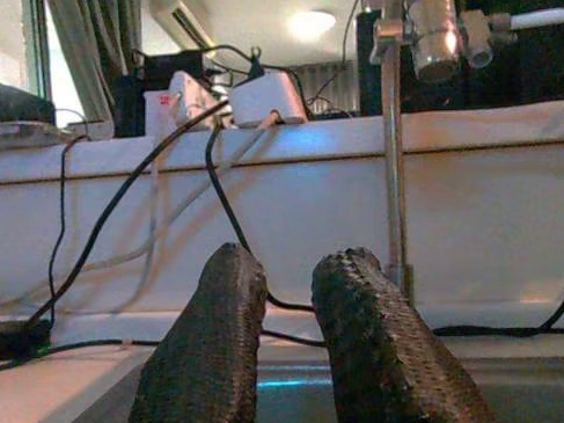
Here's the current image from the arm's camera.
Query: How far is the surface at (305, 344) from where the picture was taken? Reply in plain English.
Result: Along the camera's viewing axis, the surface at (305, 344) is 0.485 metres out.
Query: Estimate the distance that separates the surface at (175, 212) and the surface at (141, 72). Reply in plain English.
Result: The Euclidean distance from the surface at (175, 212) to the surface at (141, 72) measures 0.204 metres.
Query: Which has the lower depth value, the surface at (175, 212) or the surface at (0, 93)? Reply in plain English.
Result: From the camera's viewpoint, the closer of the surface at (175, 212) and the surface at (0, 93) is the surface at (175, 212).
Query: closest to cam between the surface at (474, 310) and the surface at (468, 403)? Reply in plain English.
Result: Of the surface at (474, 310) and the surface at (468, 403), nearest the camera position is the surface at (468, 403).
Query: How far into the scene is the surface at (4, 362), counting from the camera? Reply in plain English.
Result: The surface at (4, 362) appears at a camera distance of 0.485 metres.
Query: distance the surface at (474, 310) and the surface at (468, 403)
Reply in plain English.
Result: A straight line from the surface at (474, 310) to the surface at (468, 403) would be 0.465 metres long.
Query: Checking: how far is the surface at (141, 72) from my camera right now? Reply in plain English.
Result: In camera coordinates, the surface at (141, 72) has a depth of 0.577 metres.
